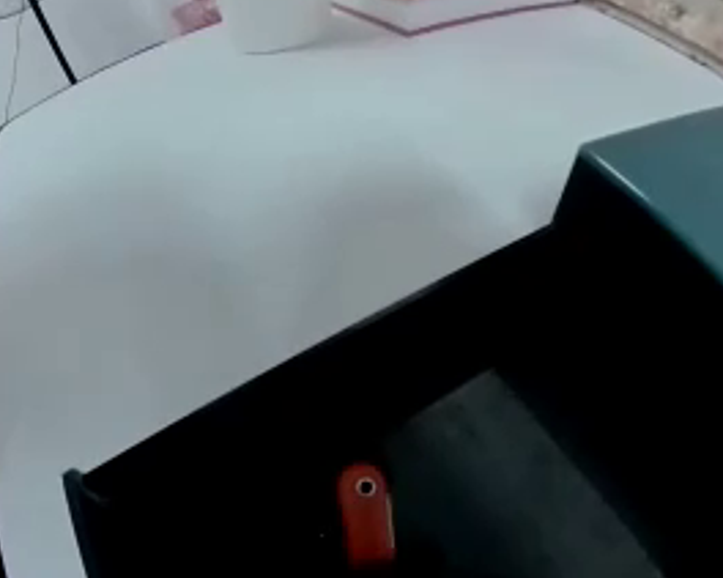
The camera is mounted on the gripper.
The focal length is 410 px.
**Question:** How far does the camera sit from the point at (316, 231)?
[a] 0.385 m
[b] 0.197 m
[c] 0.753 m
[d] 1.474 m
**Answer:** [b]

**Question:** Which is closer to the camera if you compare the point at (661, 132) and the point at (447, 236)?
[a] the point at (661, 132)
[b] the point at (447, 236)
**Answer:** [a]

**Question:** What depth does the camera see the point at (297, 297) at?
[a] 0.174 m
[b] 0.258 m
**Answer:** [a]

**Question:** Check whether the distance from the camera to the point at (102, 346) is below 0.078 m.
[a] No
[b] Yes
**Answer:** [a]

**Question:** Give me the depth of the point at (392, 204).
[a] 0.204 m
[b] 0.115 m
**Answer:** [a]

